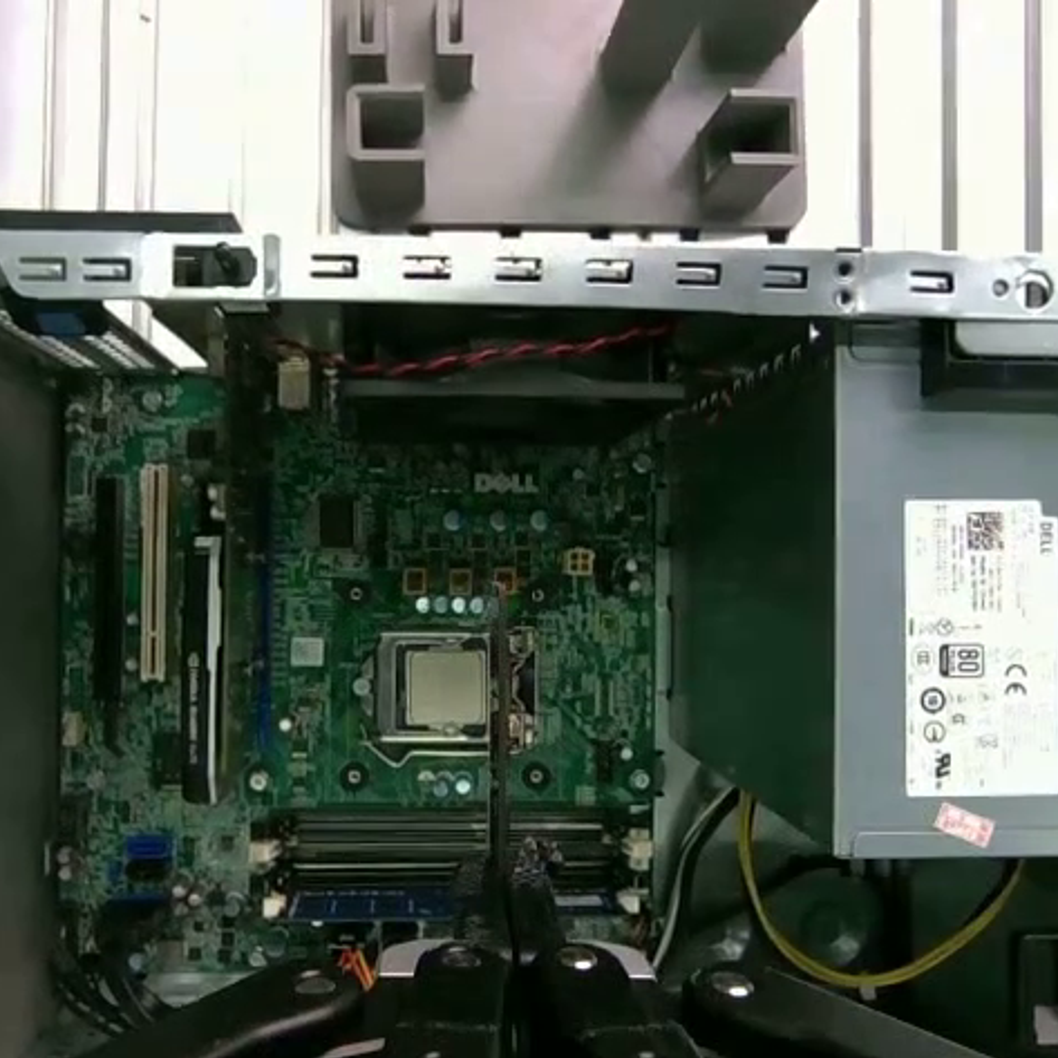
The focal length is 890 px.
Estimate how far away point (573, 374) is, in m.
0.227
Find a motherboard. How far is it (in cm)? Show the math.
Pixel: (282, 676)
Endpoints: (62, 673), (653, 685)
Size in the image = sqrt((653 - 62)**2 + (685 - 673)**2) = 591 px
Physical size ~ 24.3 cm
Distance from the camera = focal length * physical size / size in the image = 890 * 24.3 / 591 = 36.6 cm
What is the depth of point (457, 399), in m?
0.231
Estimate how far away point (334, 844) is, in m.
0.360
